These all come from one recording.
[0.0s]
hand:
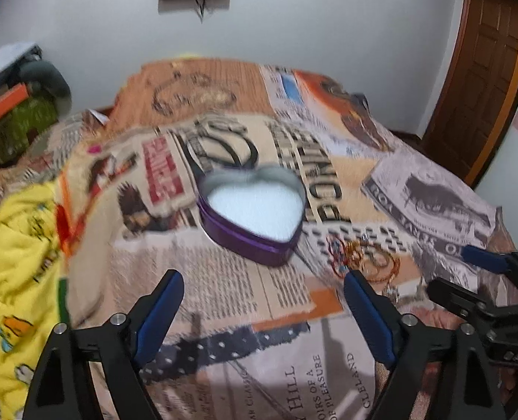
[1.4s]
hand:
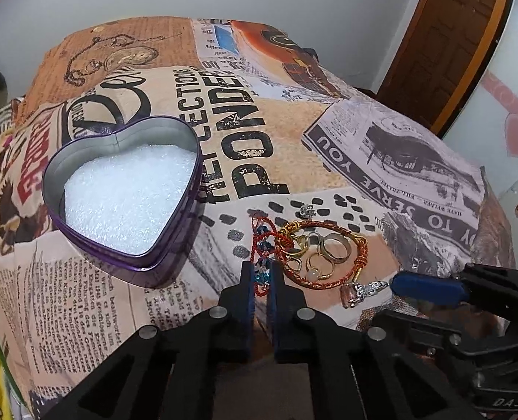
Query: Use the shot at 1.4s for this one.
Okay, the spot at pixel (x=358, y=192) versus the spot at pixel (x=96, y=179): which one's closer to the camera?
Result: The spot at pixel (x=96, y=179)
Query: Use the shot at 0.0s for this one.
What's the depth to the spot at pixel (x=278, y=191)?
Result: 22.2 cm
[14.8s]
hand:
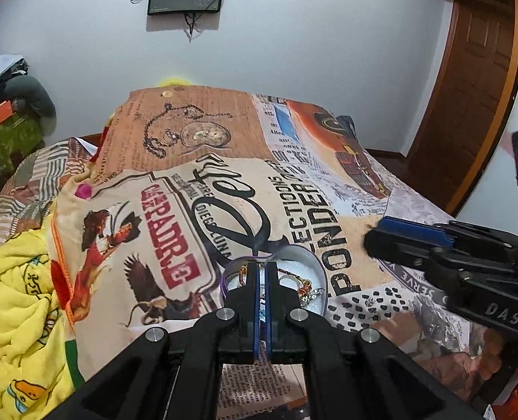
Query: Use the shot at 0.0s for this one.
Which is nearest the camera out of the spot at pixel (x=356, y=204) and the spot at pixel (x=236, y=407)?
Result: The spot at pixel (x=236, y=407)
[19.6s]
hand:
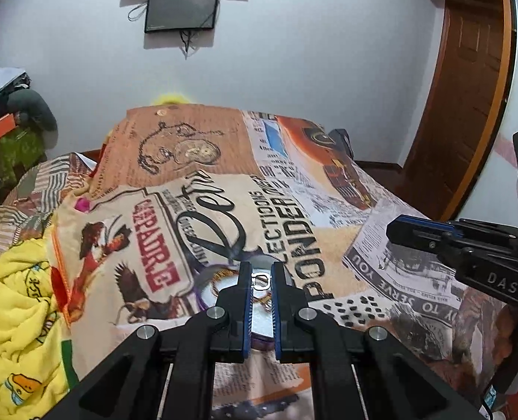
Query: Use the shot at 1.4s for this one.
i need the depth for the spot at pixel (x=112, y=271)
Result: 9.5 cm
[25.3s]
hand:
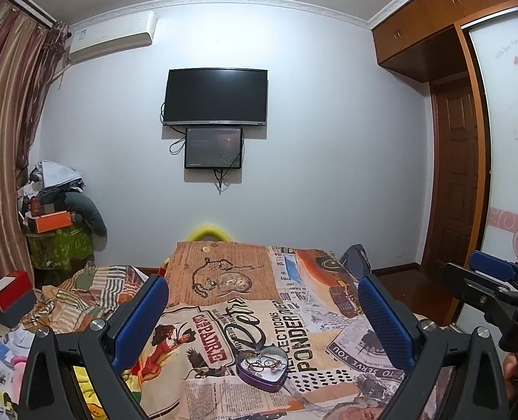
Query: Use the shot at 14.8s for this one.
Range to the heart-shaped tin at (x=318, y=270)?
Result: 21.7 cm
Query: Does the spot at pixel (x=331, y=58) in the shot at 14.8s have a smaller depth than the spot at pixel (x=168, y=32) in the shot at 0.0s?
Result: Nope
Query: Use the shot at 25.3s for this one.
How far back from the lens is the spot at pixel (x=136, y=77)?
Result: 138.9 cm
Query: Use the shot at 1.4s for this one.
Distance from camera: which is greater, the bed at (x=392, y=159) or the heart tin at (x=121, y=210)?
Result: The bed
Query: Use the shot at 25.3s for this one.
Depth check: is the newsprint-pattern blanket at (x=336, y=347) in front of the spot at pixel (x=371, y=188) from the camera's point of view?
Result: Yep
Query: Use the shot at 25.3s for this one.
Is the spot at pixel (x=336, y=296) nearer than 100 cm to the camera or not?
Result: Yep
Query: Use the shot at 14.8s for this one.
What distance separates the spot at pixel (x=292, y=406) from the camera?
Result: 13.3 cm
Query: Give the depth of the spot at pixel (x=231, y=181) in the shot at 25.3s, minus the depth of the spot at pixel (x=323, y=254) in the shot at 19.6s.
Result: 133.5 cm
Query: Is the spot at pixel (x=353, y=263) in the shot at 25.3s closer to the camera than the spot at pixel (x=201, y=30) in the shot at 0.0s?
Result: Nope
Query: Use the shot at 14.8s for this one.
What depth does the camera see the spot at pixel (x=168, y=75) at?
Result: 110.3 cm
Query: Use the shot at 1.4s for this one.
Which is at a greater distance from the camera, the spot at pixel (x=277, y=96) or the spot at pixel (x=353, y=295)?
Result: The spot at pixel (x=277, y=96)
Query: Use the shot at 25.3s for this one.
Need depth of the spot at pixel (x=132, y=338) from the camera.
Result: 7.4 cm
